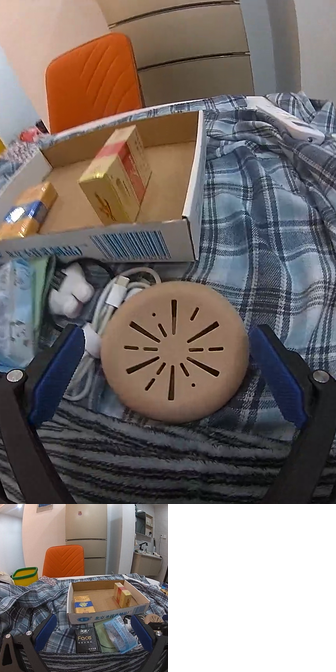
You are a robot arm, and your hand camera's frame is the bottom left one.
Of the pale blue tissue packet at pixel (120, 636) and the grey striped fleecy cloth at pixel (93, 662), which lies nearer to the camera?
grey striped fleecy cloth

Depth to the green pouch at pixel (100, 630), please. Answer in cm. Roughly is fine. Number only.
19

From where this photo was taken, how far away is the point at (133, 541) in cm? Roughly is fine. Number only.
105

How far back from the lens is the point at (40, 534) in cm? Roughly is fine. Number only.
123

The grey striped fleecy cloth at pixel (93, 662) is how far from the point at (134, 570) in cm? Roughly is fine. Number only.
157

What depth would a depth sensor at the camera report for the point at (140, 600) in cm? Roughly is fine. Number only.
25

